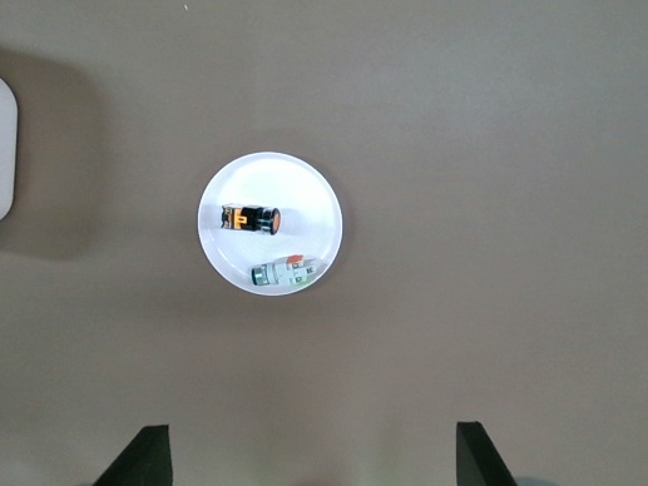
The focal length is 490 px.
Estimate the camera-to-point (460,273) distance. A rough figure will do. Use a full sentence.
The z-distance from the camera to point (460,273) is 634mm.
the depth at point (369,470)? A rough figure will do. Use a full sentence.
In this image, the depth of point (369,470) is roughly 700mm.
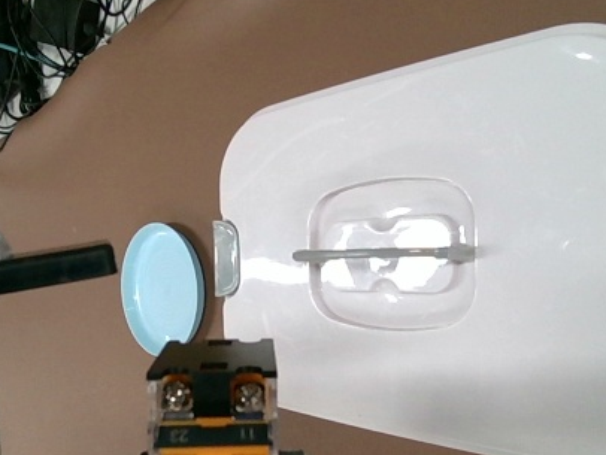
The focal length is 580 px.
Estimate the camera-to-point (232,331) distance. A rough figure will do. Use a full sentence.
The z-distance from the camera to point (232,331) is 473mm.
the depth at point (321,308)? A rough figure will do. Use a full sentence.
In this image, the depth of point (321,308) is roughly 413mm.
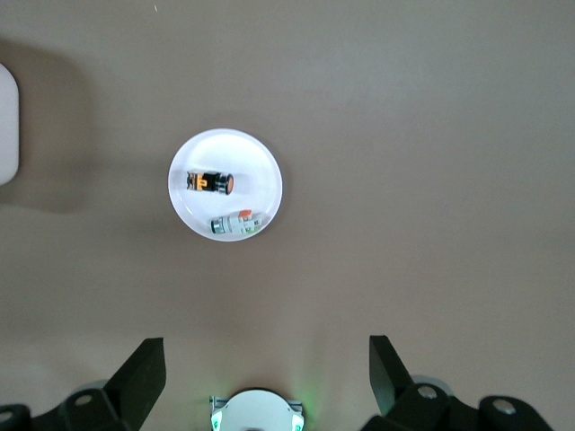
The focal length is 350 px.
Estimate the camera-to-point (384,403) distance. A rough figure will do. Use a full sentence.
The z-distance from the camera to point (384,403) is 124mm.
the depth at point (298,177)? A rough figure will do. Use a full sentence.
In this image, the depth of point (298,177) is roughly 574mm.
